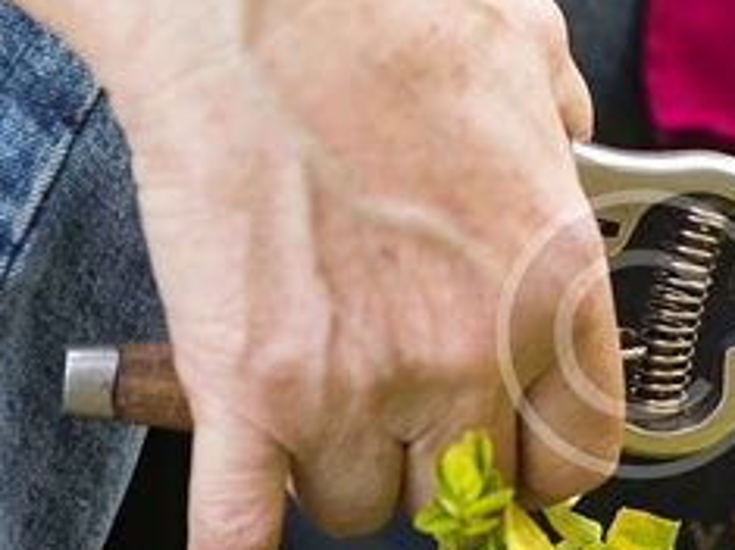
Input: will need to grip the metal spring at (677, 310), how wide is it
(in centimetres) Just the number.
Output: 1.0
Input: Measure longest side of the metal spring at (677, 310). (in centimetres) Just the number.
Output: 3.8
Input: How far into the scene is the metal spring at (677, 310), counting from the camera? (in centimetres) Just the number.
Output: 64.6
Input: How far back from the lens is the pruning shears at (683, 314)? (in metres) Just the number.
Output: 0.646
